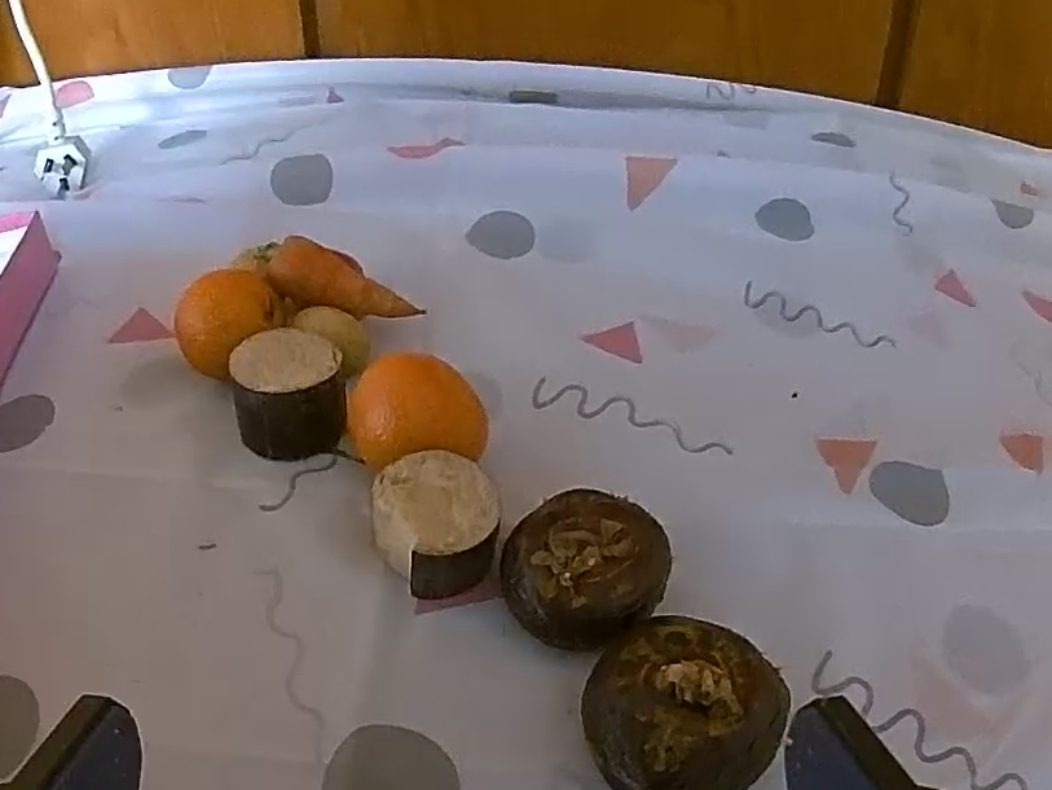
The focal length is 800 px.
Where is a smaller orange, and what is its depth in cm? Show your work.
Position in the image: (410, 399)
Edges: (348, 415), (481, 401)
Size in the image = sqrt((481 - 348)^2 + (415 - 401)^2) = 134 px
Actual size: about 3.7 cm
Depth = focal length * actual size / size in the image = 800 * 3.7 / 134 = 22.1 cm
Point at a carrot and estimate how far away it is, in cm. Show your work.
Position in the image: (302, 271)
Edges: (270, 256), (407, 315)
Size in the image = sqrt((407 - 270)^2 + (315 - 256)^2) = 149 px
Actual size: about 5.3 cm
Depth = focal length * actual size / size in the image = 800 * 5.3 / 149 = 28.5 cm
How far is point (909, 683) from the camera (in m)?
0.179
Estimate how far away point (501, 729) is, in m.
0.174
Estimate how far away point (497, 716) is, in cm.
17.8
